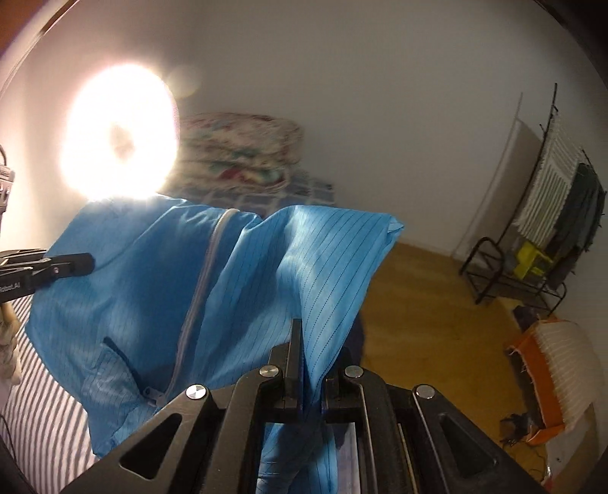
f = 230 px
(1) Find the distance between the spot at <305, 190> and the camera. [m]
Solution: about 1.219 m
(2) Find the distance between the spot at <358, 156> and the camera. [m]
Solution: about 1.379 m
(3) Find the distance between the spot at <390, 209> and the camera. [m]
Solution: about 1.586 m
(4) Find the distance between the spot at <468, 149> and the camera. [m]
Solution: about 1.228 m
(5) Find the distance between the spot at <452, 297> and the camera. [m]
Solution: about 1.281 m
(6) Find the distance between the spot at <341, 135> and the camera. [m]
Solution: about 1.301 m
